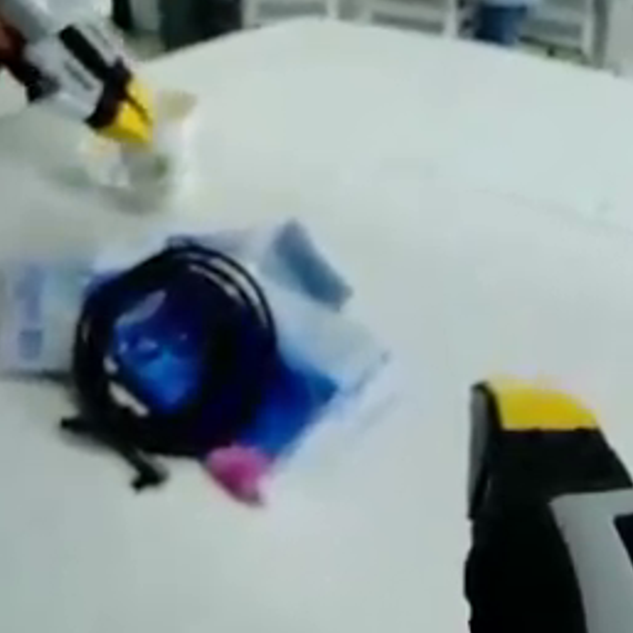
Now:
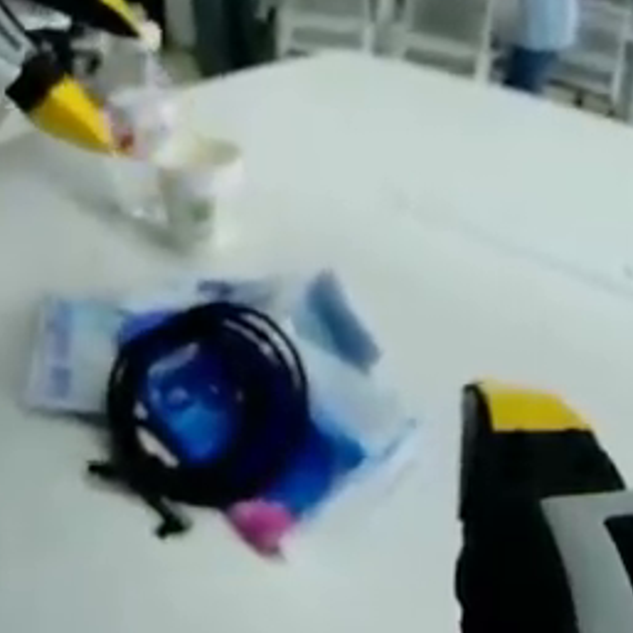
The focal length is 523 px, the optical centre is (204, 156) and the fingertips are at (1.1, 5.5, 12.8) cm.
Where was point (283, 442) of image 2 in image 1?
[253, 383]
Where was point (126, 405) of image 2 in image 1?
[96, 360]
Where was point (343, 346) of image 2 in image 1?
[311, 285]
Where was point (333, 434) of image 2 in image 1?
[303, 369]
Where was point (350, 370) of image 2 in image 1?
[320, 308]
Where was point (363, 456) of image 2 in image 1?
[334, 390]
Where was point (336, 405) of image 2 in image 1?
[305, 341]
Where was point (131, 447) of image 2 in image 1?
[102, 400]
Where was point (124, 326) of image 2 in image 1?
[91, 284]
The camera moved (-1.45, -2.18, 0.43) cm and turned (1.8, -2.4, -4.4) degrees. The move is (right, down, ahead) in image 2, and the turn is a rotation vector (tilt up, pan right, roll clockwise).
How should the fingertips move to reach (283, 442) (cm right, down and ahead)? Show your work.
In image 1: (253, 383)
Lens distortion: too large to triangulate
Depth by eye ≈ 22.6 cm
Right of the camera ≈ 3.8 cm
Down from the camera ≈ 13.9 cm
Offset = (right, down, depth) - fingertips = (3.8, 13.9, 22.6) - (1.1, 5.5, 12.8) = (2.7, 8.4, 9.8) cm
Is that point where the fingertips would close? no
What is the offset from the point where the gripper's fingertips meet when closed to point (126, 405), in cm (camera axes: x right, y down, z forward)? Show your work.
In image 1: (96, 360)
Lens distortion: too large to triangulate
Depth by eye ≈ 25.7 cm
Right of the camera ≈ -4.2 cm
Down from the camera ≈ 13.4 cm
Offset = (right, down, depth) - fingertips = (-4.2, 13.4, 25.7) - (1.1, 5.5, 12.8) = (-5.3, 7.9, 12.9) cm
Is that point where the fingertips would close? no
